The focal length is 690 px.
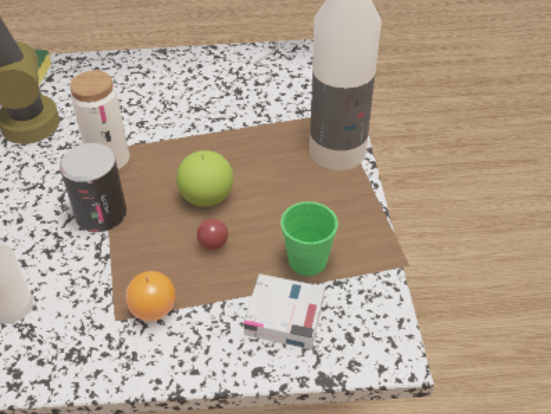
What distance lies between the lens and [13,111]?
1.063m

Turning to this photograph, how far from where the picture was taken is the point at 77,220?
953mm

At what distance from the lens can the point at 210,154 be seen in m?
0.961

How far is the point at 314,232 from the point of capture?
3.018 feet

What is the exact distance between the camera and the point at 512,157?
2009 mm

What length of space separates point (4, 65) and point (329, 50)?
48.6cm

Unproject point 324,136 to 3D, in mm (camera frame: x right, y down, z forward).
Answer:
(71, -103, 1005)

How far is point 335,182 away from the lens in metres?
1.025

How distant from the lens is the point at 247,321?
82.8 centimetres

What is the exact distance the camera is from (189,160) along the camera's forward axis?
0.956 metres

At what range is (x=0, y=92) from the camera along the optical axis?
3.326 ft

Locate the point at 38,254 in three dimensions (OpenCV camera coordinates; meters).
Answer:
(-0.326, 0.066, 0.934)

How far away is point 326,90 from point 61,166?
0.372 metres

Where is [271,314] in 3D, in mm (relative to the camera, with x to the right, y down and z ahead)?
(-5, 129, 835)
